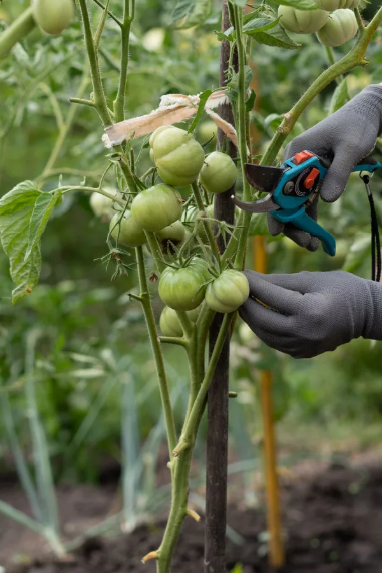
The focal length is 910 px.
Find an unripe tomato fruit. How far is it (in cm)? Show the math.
Position in the image: (176, 155)
Edges: (160, 127), (191, 183)
Size in pixels = √((191 - 160)² + (183 - 127)²) = 64 px
Actual size ≈ 7.4 cm
Depth = focal length · actual size / size in pixels = 910 · 7.4 / 64 = 105.2 cm
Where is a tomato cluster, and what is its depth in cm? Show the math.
Position in the image: (178, 226)
Edges: (161, 127), (195, 320)
Size in pixels = √((195 - 161)² + (320 - 127)²) = 196 px
Actual size ≈ 23.5 cm
Depth = focal length · actual size / size in pixels = 910 · 23.5 / 196 = 109.1 cm
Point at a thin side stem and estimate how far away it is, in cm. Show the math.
Position in the image: (156, 351)
Edges: (137, 248), (170, 456)
Size in pixels = √((170 - 137)² + (456 - 248)²) = 211 px
Actual size ≈ 28.2 cm
Depth = focal length · actual size / size in pixels = 910 · 28.2 / 211 = 121.6 cm
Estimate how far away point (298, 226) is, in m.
1.228
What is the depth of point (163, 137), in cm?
106.7
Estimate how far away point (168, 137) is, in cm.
106.4
